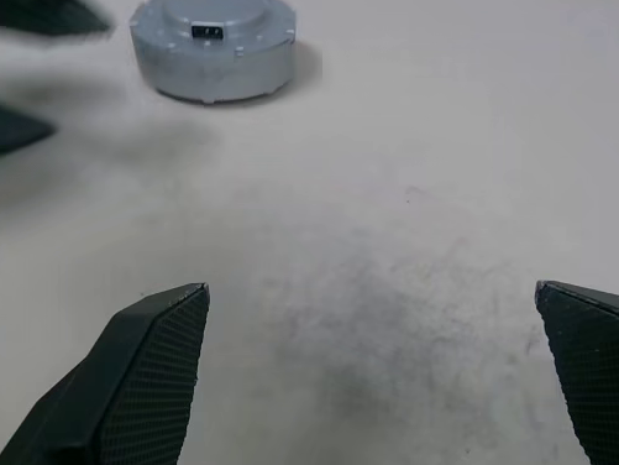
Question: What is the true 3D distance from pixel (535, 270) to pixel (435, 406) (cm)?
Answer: around 7 centimetres

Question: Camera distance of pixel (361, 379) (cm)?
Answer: around 15 centimetres

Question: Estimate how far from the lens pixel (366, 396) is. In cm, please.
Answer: around 15 centimetres

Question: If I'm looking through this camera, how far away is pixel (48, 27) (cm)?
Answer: around 19 centimetres

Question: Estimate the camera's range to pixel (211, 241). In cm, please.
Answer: around 19 centimetres

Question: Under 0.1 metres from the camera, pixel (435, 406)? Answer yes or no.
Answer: no

